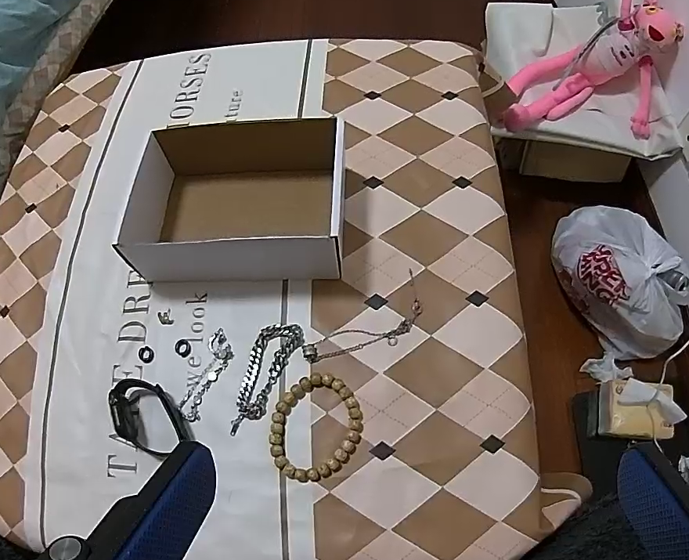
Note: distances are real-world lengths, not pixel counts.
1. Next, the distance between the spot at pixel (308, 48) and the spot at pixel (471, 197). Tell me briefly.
Around 28.4cm, point to point.
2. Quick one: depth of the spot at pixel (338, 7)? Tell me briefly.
It's about 129.0cm away.
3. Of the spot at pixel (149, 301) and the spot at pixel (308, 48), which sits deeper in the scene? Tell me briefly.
Probably the spot at pixel (308, 48).
